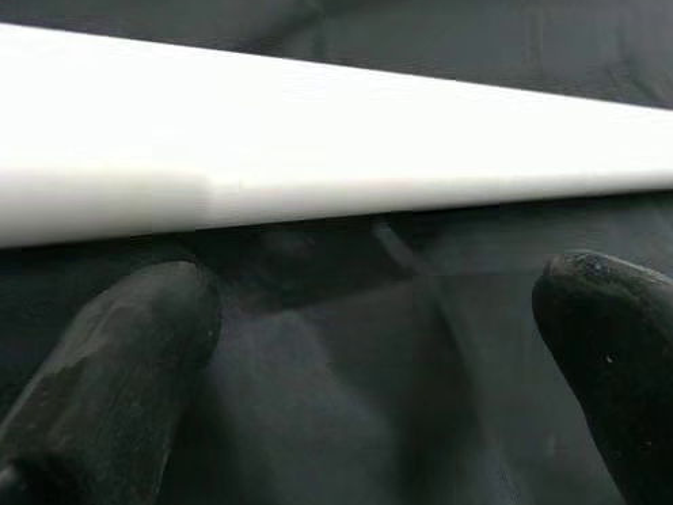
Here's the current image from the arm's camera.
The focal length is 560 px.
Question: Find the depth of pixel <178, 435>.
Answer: It's about 9.8 centimeters away.

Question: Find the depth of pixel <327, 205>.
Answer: It's about 11.1 centimeters away.

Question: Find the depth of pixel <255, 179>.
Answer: It's about 10.1 centimeters away.

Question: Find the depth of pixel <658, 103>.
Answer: It's about 22.9 centimeters away.

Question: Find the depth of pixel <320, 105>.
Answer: It's about 11.5 centimeters away.

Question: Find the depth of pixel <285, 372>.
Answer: It's about 11.2 centimeters away.

